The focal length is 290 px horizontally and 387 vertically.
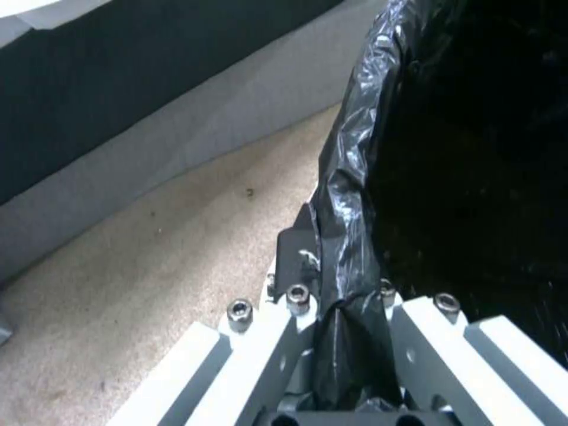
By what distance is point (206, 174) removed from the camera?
618mm

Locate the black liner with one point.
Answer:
[346,196]

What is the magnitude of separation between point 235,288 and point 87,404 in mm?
241

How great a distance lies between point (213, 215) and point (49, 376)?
0.316 meters

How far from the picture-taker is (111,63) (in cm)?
37.9

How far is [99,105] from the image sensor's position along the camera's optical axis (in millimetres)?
398

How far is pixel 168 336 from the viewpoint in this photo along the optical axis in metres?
0.449

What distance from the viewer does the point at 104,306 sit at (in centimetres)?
48.8

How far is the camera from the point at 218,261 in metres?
0.505

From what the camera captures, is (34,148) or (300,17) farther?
(300,17)

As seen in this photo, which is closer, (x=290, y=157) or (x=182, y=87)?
(x=182, y=87)

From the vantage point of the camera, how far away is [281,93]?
61.5 centimetres

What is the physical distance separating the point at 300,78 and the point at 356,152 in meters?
0.529

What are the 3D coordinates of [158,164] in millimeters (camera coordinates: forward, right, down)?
(580, -254, -78)

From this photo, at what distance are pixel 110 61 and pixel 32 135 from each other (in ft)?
0.415

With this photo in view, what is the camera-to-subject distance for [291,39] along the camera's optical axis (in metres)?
0.552

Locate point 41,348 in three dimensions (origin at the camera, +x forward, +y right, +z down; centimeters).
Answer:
(46.2, -39.5, 16.1)

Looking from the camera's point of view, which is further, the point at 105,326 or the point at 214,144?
the point at 214,144
